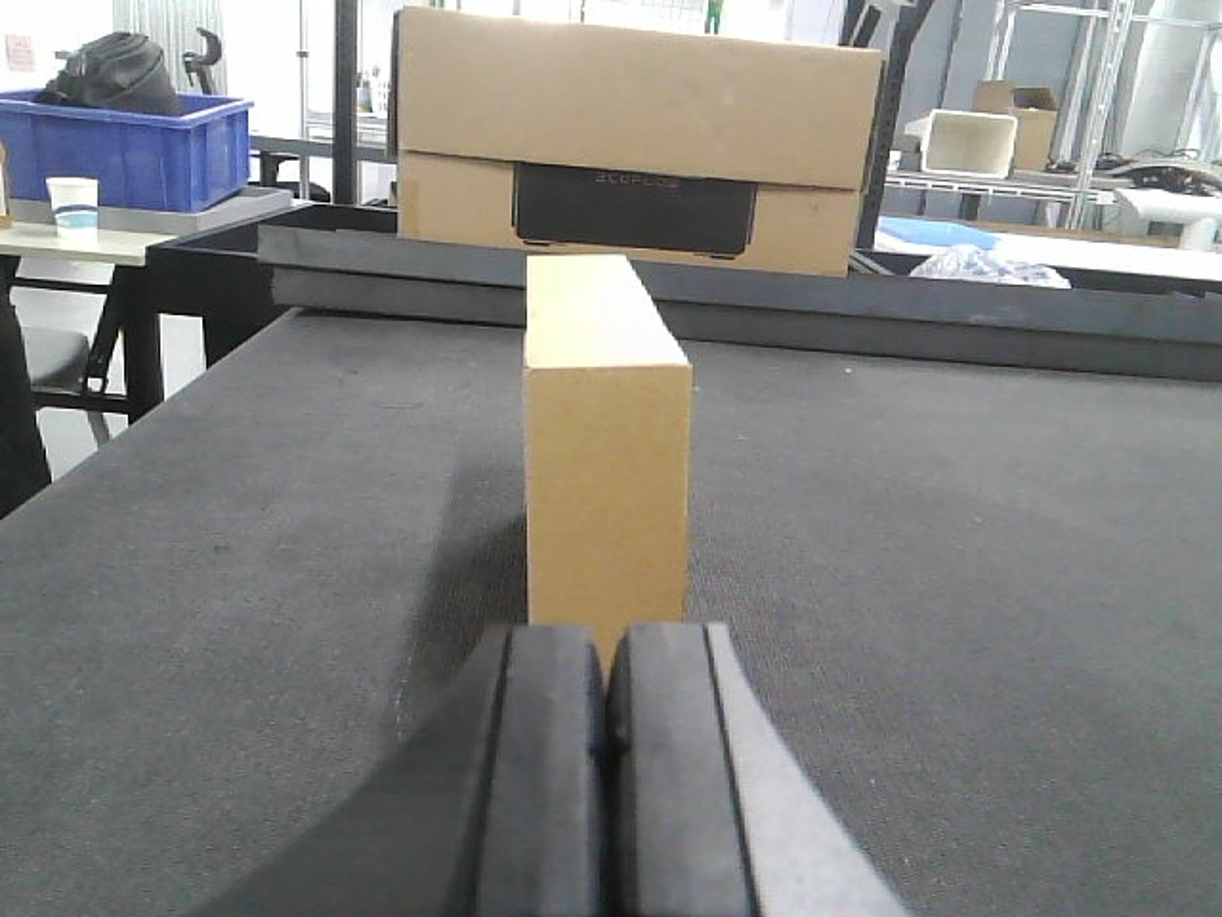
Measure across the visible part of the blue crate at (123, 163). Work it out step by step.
Real size ≈ 14.8 cm
Edges: (123, 207), (125, 114)
Apparent size = √((125 - 123)² + (207 - 114)²) = 93 px
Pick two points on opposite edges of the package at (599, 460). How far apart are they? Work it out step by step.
Real size ≈ 5.5 cm
Edges: (526, 460), (688, 460)
Apparent size = 688 - 526 = 162 px
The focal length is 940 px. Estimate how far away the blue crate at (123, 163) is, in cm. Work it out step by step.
Depth = focal length · real size / apparent size = 940 · 14.8 / 93 = 149.6 cm
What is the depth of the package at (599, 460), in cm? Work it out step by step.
Depth = focal length · real size / apparent size = 940 · 5.5 / 162 = 31.9 cm
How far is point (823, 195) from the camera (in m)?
0.98
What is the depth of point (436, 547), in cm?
50.5
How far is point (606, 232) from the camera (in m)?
0.97
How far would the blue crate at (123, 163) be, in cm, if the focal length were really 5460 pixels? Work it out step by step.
Depth = focal length · real size / apparent size = 5460 · 14.8 / 93 = 868.9 cm
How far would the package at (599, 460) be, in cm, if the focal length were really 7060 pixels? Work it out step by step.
Depth = focal length · real size / apparent size = 7060 · 5.5 / 162 = 239.7 cm
